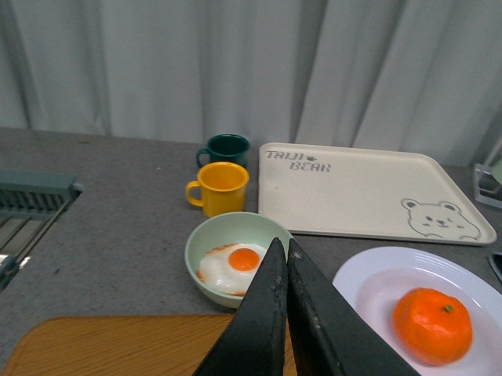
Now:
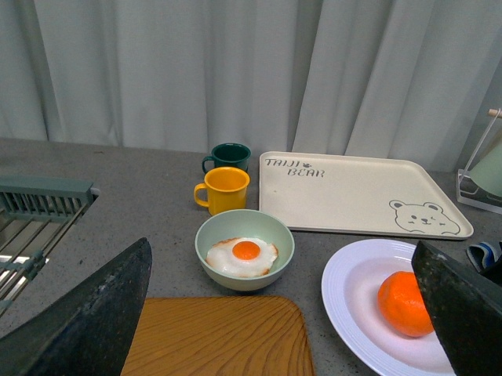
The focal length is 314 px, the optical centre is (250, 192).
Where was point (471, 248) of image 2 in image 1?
[494, 256]
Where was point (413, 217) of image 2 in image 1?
[428, 218]
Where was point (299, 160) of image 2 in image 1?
[303, 152]
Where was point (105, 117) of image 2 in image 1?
[91, 104]
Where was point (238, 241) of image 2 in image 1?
[234, 248]
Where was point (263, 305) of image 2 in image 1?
hidden
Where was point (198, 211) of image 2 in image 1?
[191, 211]
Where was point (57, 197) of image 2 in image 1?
[37, 193]
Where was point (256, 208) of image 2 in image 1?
[256, 208]
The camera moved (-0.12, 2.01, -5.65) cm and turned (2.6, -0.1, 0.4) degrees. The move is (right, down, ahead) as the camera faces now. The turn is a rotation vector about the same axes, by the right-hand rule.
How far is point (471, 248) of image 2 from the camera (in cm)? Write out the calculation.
Same point in image 1: (494, 256)
Lens distortion: small
Corrected for the turn = (494, 256) rotated by (-2.6, 0.1, -0.4) degrees = (498, 269)
Shift in x = 498 - 471 = 27 px
Pixels from centre = 498 - 250 = 248 px
Depth = (focal length * move right - pixels from centre * move ahead) / shift = (314 * (-0.12) - 248 * (-5.65)) / 27 = (-37.68 - (-1401.2)) / 27 = 1363.52 / 27 = 50.5 cm
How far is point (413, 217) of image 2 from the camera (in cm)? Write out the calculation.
Same point in image 1: (428, 218)
Lens distortion: small
Corrected for the turn = (428, 218) rotated by (-2.6, 0.1, -0.4) degrees = (430, 231)
Shift in x = 430 - 413 = 17 px
Pixels from centre = 430 - 250 = 180 px
Depth = (focal length * move right - pixels from centre * move ahead) / shift = (314 * (-0.12) - 180 * (-5.65)) / 17 = (-37.68 - (-1017)) / 17 = 979.32 / 17 = 57.6 cm
